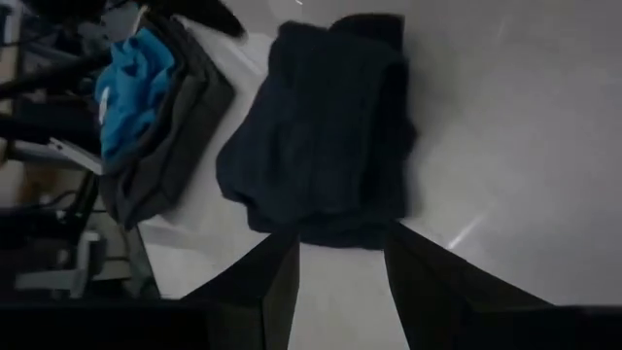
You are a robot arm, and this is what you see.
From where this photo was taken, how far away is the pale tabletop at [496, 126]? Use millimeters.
Around 201 mm.
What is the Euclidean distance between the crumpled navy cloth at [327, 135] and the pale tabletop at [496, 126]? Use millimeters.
Around 109 mm.
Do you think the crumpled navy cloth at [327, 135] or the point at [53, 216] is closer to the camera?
The crumpled navy cloth at [327, 135].
